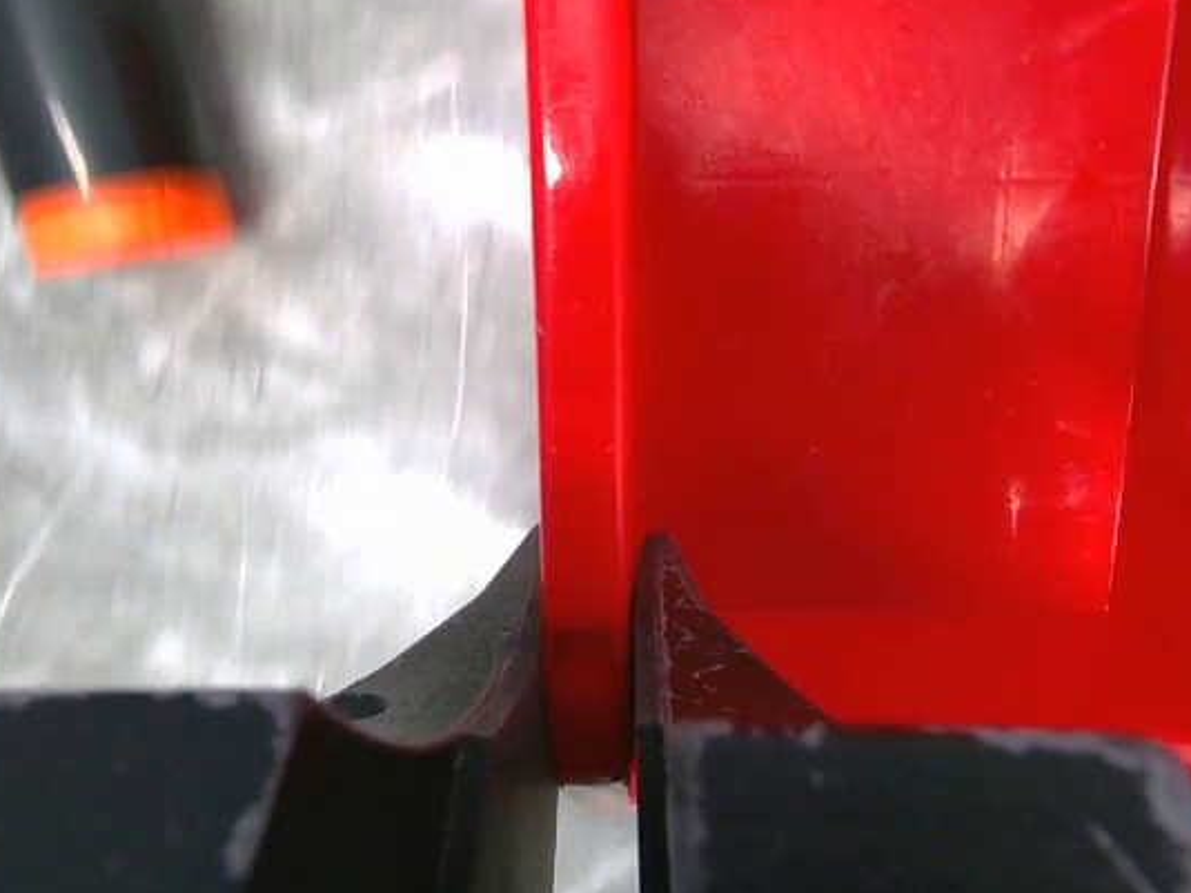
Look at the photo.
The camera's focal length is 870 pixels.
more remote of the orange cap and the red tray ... The red tray
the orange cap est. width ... 1.3 centimeters
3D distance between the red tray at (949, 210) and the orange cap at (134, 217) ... 14.3 centimeters
